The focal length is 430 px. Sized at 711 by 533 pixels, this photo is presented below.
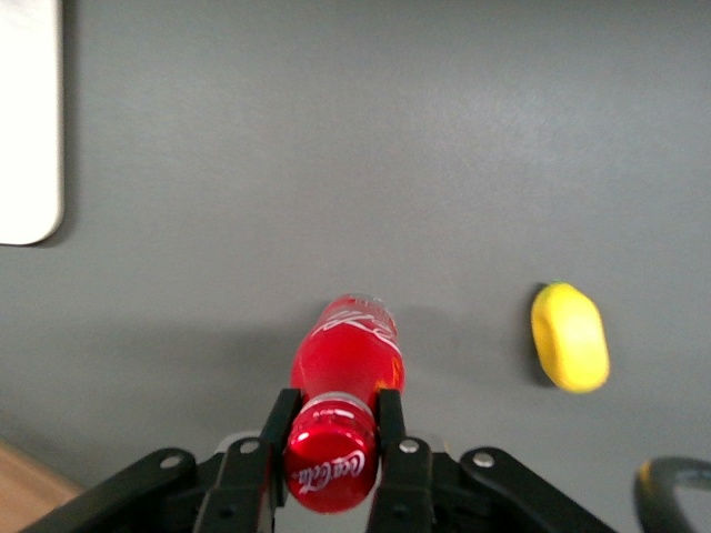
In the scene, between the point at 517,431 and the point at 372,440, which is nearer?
the point at 372,440

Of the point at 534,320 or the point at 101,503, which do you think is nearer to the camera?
the point at 101,503

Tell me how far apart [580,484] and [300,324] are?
0.946 ft

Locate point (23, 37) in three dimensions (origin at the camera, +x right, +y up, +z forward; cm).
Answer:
(-28.8, 19.7, 36.4)

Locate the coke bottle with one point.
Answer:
[346, 362]

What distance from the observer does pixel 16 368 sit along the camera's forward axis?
0.392 m

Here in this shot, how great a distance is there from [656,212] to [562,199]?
3.10 inches

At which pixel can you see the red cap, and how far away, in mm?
[330, 462], 114 mm

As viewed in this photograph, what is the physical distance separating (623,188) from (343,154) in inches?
9.29

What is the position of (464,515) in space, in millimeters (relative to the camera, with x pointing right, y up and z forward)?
(24, -57, 97)

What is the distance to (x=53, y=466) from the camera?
0.398 metres

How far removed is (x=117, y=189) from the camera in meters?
0.373

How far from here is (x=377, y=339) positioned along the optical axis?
17.7cm

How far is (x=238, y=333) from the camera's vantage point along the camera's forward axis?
1.247 ft

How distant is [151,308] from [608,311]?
0.400 meters

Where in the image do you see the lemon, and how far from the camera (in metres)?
(570, 337), 0.320 metres

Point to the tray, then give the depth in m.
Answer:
(29, 122), 0.370 m

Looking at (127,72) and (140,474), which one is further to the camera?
(127,72)

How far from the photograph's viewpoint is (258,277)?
1.229 feet

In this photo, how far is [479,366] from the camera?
1.226ft

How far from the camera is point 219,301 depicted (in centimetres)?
37.8
